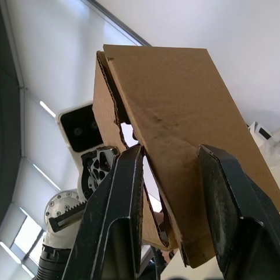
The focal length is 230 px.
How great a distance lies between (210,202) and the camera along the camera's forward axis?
3.12 inches

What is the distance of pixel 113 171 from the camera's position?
0.248ft

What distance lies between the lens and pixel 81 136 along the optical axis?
226 millimetres

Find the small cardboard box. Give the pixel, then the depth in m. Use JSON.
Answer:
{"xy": [181, 128], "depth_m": 0.108}

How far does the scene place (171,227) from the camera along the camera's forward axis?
106 mm

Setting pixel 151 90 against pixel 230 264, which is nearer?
pixel 230 264

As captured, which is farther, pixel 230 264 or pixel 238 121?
pixel 238 121

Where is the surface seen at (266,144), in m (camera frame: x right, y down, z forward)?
(0.346, 0.012, 0.600)

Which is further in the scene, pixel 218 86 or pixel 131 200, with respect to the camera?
pixel 218 86

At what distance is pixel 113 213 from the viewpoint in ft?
0.20

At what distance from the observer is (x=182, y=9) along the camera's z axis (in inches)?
33.72

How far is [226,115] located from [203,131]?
2.2 cm

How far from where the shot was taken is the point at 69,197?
289mm

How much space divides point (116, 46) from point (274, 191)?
0.360ft

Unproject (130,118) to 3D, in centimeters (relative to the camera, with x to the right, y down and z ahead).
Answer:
(-0.4, -1.0, 10.7)

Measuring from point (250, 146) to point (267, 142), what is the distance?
0.56 m

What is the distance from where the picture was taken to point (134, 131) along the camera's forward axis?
11.1 cm
